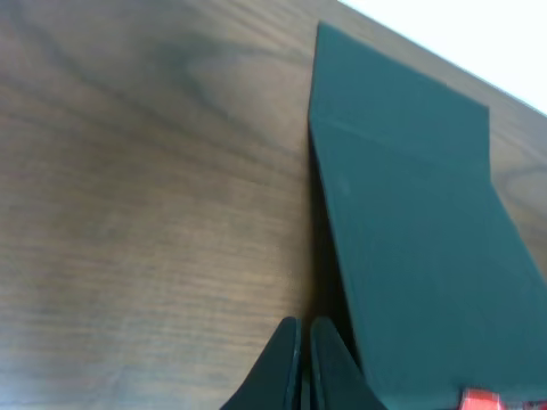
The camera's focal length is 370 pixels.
Operator: Is the spot at pixel (327, 79) in front of the point seen at (426, 251), as seen from the camera? (yes/no)
Robot: no
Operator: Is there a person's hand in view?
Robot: No, there is no hand in view.
Operator: Distance of the spot at pixel (163, 297) from camera < 0.5 m? (yes/no)
Robot: yes
Operator: distance from camera to the spot at pixel (225, 246), in metres? A rough figure will do.
Robot: 0.22
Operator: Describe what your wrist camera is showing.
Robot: A dark teal, flat item with a creased flap rests on a brown wood-grain surface, with part of its near side raised. Two dark pointed gripper fingertips come in from the bottom edge, and a bit of something red shows in the lower right. A bright white area fills the top right corner.
Operator: The spot at pixel (432, 22) and the spot at pixel (104, 164): which of them is farther from the lens?
Robot: spot at pixel (432, 22)
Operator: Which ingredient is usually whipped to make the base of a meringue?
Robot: Egg whites
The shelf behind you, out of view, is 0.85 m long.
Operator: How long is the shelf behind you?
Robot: The shelf is 0.85 m long.
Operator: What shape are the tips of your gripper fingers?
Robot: Pointed, tapering wedges
